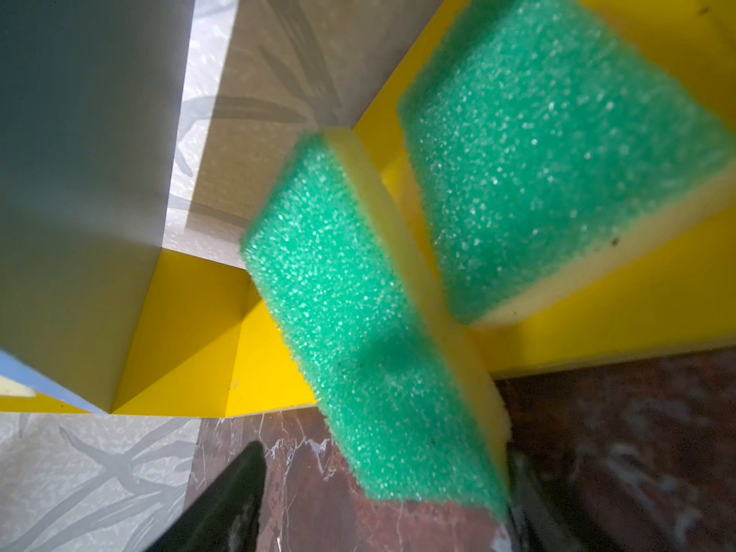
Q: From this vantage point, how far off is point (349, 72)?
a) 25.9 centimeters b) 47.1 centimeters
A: a)
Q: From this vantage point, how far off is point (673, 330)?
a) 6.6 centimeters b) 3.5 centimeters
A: a)
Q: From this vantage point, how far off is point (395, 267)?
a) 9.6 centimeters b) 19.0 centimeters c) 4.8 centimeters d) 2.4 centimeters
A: a)
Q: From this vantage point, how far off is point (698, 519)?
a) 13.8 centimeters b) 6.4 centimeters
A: b)
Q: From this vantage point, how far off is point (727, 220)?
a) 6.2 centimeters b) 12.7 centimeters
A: a)
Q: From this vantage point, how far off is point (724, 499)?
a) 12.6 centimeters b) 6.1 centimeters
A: b)
